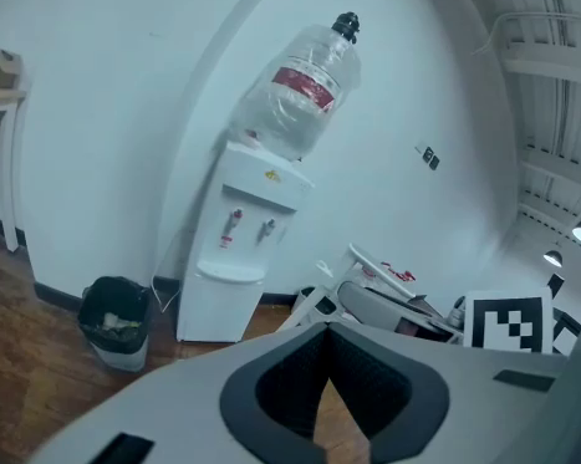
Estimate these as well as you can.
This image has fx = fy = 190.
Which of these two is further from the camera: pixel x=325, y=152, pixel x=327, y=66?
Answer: Pixel x=325, y=152
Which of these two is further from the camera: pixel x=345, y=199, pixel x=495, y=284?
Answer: Pixel x=495, y=284
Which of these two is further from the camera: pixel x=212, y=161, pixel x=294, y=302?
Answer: Pixel x=294, y=302
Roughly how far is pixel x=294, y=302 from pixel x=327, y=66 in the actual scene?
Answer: About 1284 mm
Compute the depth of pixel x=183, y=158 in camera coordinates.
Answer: About 693 mm
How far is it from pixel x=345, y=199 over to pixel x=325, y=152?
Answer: About 296 mm
